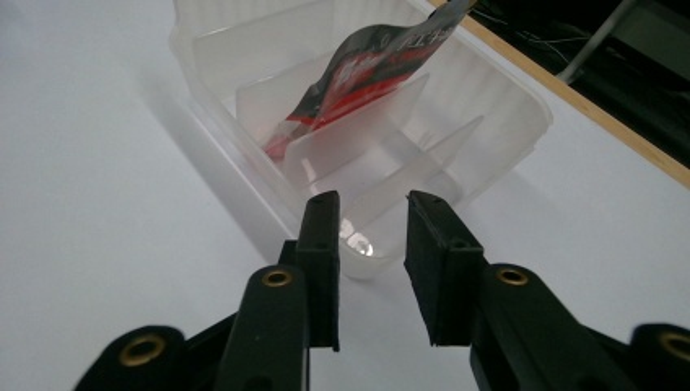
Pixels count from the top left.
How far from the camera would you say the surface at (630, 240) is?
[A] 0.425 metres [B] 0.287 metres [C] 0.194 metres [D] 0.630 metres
B
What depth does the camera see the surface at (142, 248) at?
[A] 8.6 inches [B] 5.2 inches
A
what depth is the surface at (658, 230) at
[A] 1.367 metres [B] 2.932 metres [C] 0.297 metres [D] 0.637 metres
C
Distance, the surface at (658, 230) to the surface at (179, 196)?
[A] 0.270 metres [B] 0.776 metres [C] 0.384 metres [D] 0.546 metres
C
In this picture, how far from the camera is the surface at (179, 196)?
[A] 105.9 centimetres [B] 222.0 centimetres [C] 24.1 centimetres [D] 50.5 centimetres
C
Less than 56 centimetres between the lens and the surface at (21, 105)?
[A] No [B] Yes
B
